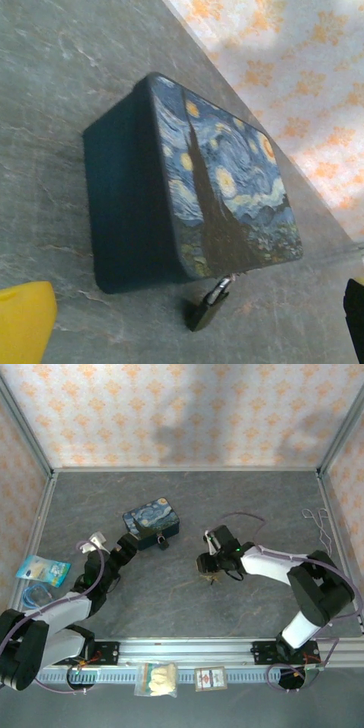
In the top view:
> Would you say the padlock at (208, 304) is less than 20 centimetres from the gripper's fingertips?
yep
